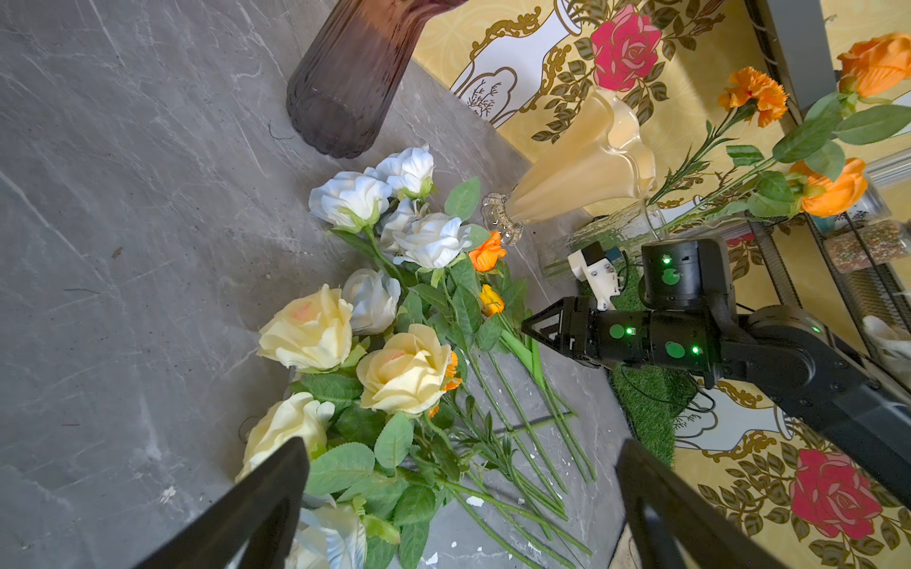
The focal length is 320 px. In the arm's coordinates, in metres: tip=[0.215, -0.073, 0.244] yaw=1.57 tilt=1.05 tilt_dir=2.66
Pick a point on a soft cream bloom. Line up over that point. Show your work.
Soft cream bloom: at (305, 338)
Spot straight below the gripper: (277, 435)
Gap right in the picture ≈ -0.011 m (as if seen from straight overhead; perspective puts the point's pixel right of the landing spot)
Gap up in the picture ≈ 0.061 m
Picture right, in the arm's axes = (cos(yaw), sin(yaw)) = (cos(1.57), sin(1.57)) = (0.001, 1.000)
Picture up, in the arm's axes = (-sin(yaw), cos(yaw)) = (-1.000, 0.001)
Move = gap right * picture right + gap up * picture up = -0.011 * (0.001, 1.000) + 0.061 * (-1.000, 0.001) = (-0.061, -0.011) m
Goal = tip + move = (0.215, -0.073) + (-0.061, -0.011) = (0.154, -0.084) m
Distance to move = sqrt((-0.061)^2 + (-0.011)^2) = 0.062 m
Lined up already (within 0.02 m)? 0.062 >= 0.02, so no
